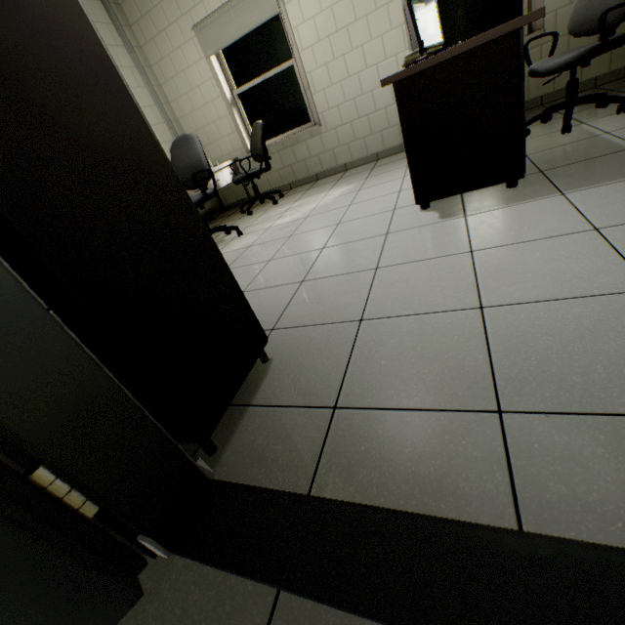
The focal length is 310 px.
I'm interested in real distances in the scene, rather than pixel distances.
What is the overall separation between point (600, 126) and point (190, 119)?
534 centimetres

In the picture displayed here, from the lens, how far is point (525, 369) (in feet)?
3.12

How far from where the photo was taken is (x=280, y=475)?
96 centimetres

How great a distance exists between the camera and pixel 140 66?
4.61 metres

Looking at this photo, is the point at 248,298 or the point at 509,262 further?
the point at 248,298

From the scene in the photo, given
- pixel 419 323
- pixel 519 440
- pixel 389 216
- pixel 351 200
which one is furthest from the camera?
pixel 351 200

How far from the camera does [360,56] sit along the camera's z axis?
4.02 m

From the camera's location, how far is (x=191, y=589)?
2.57 ft

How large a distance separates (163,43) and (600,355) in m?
6.31

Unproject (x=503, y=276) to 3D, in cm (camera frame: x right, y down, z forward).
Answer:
(83, -15, 136)

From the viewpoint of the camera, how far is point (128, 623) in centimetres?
77

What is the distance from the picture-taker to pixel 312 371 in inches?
51.0

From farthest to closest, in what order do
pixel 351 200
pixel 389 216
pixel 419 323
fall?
pixel 351 200 → pixel 389 216 → pixel 419 323

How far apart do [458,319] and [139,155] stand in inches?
49.1

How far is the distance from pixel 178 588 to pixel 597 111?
14.1ft

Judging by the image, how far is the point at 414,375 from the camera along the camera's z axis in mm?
1087

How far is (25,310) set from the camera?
0.64 m

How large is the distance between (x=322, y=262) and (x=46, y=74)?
164 centimetres

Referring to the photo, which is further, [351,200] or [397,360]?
[351,200]

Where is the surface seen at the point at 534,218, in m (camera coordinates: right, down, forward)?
(1.19, -0.50, 1.67)

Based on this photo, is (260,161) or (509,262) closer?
(509,262)

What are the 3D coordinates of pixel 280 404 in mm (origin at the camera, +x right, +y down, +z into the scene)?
(-122, 355, 1203)

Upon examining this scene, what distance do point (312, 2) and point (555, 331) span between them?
4.87 m
